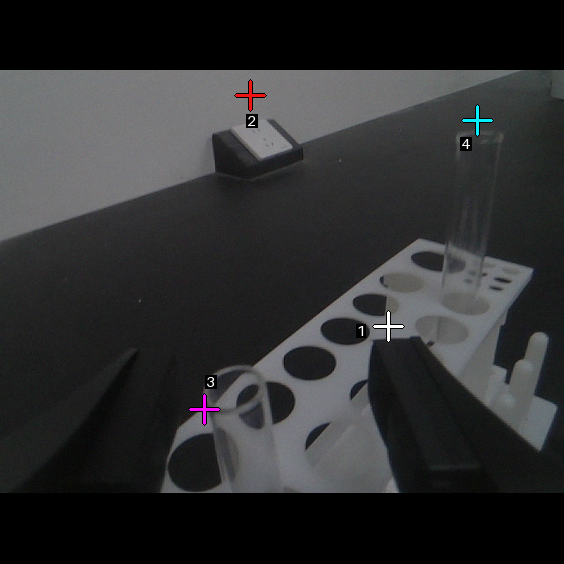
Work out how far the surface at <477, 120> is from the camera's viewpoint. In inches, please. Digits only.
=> 39
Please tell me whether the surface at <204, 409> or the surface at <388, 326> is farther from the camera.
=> surface at <388, 326>
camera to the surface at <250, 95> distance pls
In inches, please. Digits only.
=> 32
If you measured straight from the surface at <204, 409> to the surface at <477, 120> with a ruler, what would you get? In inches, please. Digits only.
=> 41
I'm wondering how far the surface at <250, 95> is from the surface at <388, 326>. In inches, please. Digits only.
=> 27
